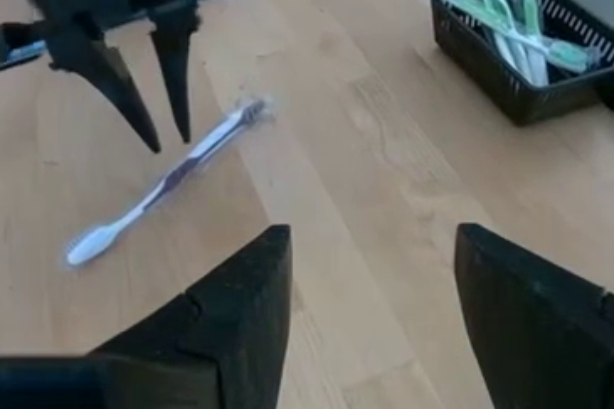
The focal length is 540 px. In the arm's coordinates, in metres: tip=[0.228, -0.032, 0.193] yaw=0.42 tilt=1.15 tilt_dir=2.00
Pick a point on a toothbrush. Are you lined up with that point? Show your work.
Toothbrush: pixel (89, 244)
Going straight down, the gripper lands: below the picture
Gap right in the picture ≈ -0.160 m
Gap up in the picture ≈ 0.137 m
Picture right, in the arm's axes = (cos(yaw), sin(yaw)) = (cos(0.42), sin(0.42)) = (0.913, 0.408)
Picture up, in the arm's axes = (-sin(yaw), cos(yaw)) = (-0.408, 0.913)
Move = gap right × picture right + gap up × picture up = -0.160 × (0.913, 0.408) + 0.137 × (-0.408, 0.913) = (-0.202, 0.060) m
Goal = tip + move = (0.228, -0.032) + (-0.202, 0.060) = (0.026, 0.028) m
Length of the move = √((-0.202)² + 0.060²) = 0.211 m
Lined up (within 0.02 m)? 0.211 ≥ 0.02, so no
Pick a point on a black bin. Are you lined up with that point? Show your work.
Black bin: pixel (527, 101)
Going straight down, the gripper lands: below the picture
Gap right in the picture ≈ 0.142 m
Gap up in the picture ≈ 0.250 m
Picture right, in the arm's axes = (cos(yaw), sin(yaw)) = (cos(0.42), sin(0.42)) = (0.913, 0.408)
Picture up, in the arm's axes = (-sin(yaw), cos(yaw)) = (-0.408, 0.913)
Move = gap right × picture right + gap up × picture up = 0.142 × (0.913, 0.408) + 0.250 × (-0.408, 0.913) = (0.028, 0.286) m
Goal = tip + move = (0.228, -0.032) + (0.028, 0.286) = (0.256, 0.254) m
Length of the move = √(0.028² + 0.286²) = 0.287 m
Lined up (within 0.02 m)? 0.287 ≥ 0.02, so no
